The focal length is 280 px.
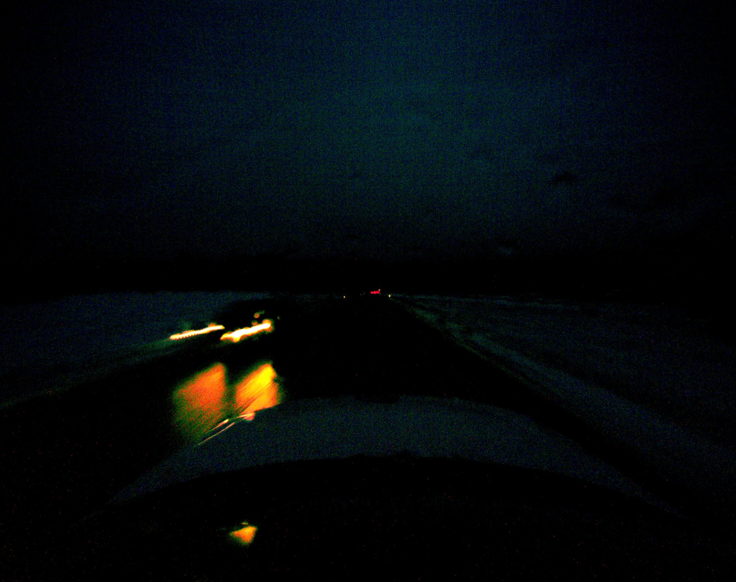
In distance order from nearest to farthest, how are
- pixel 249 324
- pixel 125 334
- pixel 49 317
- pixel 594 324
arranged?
pixel 249 324 → pixel 125 334 → pixel 49 317 → pixel 594 324

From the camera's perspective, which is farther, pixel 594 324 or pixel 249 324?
pixel 594 324

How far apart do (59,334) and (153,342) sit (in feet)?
10.7

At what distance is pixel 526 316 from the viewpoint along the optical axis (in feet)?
85.5

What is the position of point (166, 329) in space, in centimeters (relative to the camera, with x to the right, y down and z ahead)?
(-913, 177, 1219)

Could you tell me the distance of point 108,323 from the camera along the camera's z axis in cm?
1253

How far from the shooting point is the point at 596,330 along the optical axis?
1794 centimetres

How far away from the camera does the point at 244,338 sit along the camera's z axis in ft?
26.0

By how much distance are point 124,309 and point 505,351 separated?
25.7 meters

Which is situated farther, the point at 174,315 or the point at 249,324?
the point at 174,315

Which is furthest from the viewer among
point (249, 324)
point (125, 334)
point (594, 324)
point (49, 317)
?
point (594, 324)

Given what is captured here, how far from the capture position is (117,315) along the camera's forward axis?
644 inches

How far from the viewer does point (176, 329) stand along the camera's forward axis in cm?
1263

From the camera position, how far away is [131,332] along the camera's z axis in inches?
445

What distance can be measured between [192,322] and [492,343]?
14.7 metres

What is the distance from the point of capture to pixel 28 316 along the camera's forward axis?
14876mm

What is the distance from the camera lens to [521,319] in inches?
917

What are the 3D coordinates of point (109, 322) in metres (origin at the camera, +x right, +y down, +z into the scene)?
(-12.45, 1.52, 13.02)

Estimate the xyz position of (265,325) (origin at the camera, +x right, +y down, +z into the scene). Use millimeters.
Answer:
(-3270, 1071, 8348)

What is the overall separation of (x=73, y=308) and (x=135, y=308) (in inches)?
138

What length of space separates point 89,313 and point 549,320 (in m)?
33.4

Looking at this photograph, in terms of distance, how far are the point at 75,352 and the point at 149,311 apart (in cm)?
1328
